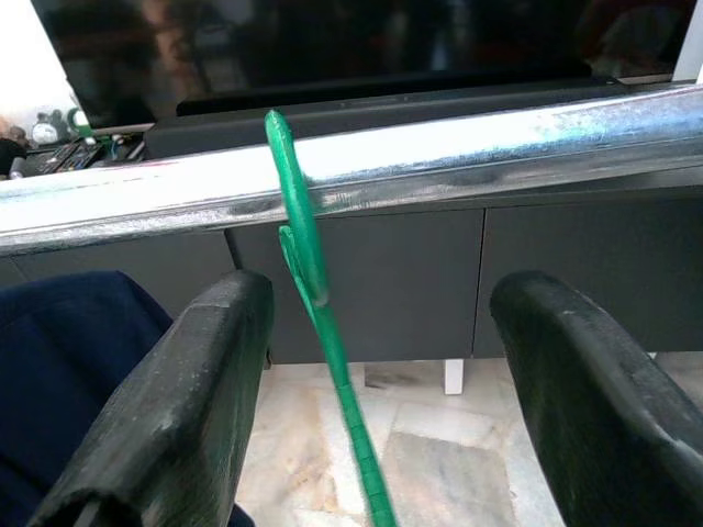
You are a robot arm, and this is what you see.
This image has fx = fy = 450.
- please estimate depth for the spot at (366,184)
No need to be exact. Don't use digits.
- eleven centimetres
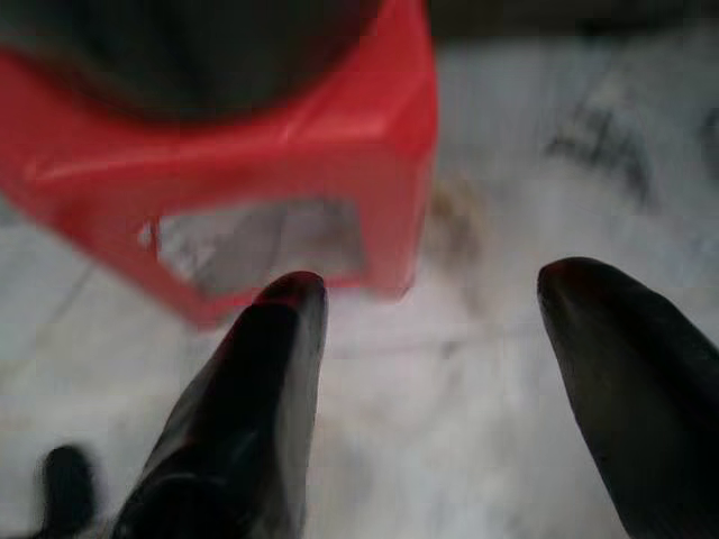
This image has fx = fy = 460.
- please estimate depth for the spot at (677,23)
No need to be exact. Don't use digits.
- seventy-eight centimetres
